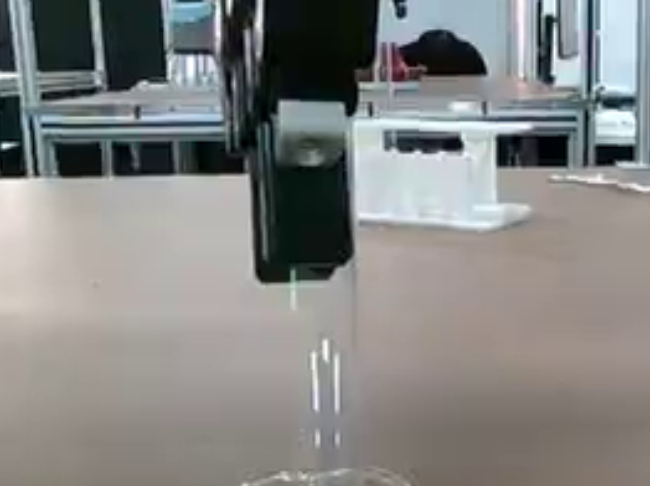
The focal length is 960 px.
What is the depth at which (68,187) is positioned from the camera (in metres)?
1.350

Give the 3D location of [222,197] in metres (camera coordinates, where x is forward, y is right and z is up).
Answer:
(1.207, -0.119, 0.054)

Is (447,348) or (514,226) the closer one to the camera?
(447,348)

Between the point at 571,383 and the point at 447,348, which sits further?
the point at 447,348

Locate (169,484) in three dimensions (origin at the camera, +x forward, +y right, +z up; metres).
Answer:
(0.395, -0.060, -0.096)

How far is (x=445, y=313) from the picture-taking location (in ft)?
2.070

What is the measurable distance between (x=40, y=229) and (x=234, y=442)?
2.091 ft

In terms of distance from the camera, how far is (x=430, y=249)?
84.2 cm

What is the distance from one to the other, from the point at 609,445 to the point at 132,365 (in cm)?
27.3

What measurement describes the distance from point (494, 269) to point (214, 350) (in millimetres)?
267

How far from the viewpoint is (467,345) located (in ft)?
1.830

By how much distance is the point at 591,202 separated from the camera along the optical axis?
42.80 inches

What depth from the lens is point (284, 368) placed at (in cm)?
53.6

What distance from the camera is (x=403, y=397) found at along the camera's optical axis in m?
0.474

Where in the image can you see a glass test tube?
[321, 390]

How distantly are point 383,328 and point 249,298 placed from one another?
0.419 feet

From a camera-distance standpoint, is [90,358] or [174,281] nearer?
[90,358]

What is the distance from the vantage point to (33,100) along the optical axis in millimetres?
2212
